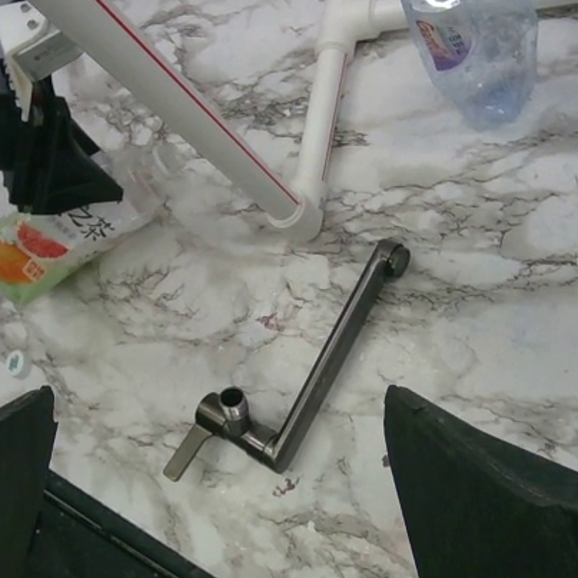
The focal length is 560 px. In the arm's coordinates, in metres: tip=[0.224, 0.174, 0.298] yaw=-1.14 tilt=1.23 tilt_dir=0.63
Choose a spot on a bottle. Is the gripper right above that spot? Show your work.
Bottle: pixel (471, 26)
Spot straight below the gripper: (438, 462)
Error right in the image ≈ 0.073 m
Error up in the image ≈ 0.223 m
Image right, in the arm's axes = (cos(yaw), sin(yaw)) = (cos(-1.14), sin(-1.14)) = (0.418, -0.909)
Image up, in the arm's axes = (-sin(yaw), cos(yaw)) = (0.909, 0.418)
Move = error right × image right + error up × image up = 0.073 × (0.418, -0.909) + 0.223 × (0.909, 0.418) = (0.233, 0.027) m
New position = tip + move = (0.224, 0.174) + (0.233, 0.027) = (0.457, 0.201) m
Distance to move = √(0.233² + 0.027²) = 0.235 m
Lined up (within 0.02 m)? 0.235 ≥ 0.02, so no
